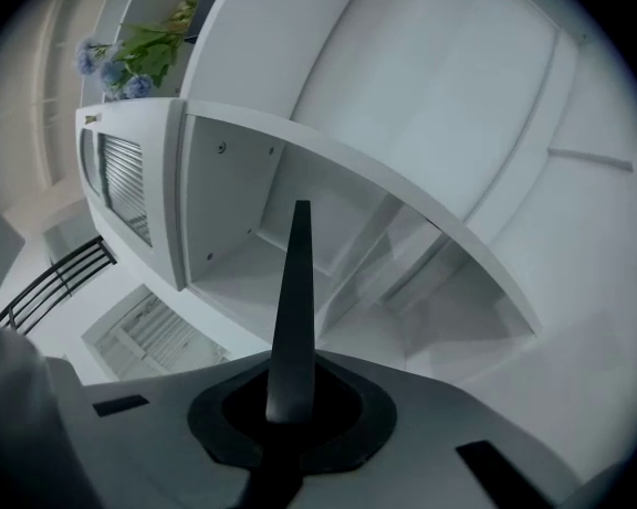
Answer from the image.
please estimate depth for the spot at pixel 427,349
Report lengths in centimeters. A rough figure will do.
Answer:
That's 29 centimeters.
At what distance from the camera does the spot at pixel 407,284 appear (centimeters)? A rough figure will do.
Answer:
Approximately 40 centimeters.
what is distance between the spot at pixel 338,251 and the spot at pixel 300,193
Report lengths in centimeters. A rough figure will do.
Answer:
It's about 17 centimeters.
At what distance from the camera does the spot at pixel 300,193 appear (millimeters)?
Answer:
The depth is 369 millimeters.
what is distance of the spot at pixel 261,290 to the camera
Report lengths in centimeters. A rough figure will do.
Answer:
Looks like 31 centimeters.
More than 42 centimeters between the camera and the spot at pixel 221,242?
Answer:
no
